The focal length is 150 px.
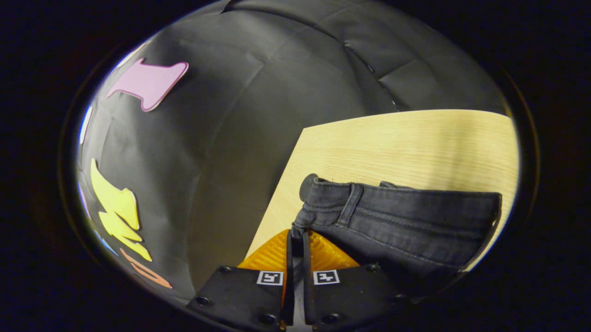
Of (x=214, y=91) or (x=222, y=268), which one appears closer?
(x=222, y=268)

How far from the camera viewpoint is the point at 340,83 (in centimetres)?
34.7

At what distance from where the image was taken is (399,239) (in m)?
0.079

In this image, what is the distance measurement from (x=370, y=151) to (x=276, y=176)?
9.91 inches

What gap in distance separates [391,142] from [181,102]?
0.398 metres

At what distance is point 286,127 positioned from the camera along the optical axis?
36.2cm

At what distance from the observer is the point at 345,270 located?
0.061m

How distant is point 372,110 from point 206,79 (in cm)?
49.9

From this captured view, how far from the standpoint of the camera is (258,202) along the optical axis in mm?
356

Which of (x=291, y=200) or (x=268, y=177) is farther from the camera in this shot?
(x=268, y=177)

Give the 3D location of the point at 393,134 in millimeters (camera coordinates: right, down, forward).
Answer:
(118, -48, 148)

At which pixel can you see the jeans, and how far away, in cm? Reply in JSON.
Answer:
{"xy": [401, 216], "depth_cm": 8.8}

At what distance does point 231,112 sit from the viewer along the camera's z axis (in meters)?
0.291

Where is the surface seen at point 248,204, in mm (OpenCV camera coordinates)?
(-118, 98, 343)

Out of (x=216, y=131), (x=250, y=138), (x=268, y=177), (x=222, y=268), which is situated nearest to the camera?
(x=222, y=268)

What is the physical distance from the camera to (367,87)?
38.9 centimetres

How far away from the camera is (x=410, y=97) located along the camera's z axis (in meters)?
0.410

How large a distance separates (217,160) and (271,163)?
13.1cm

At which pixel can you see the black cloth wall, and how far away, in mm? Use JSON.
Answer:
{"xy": [231, 115], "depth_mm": 292}
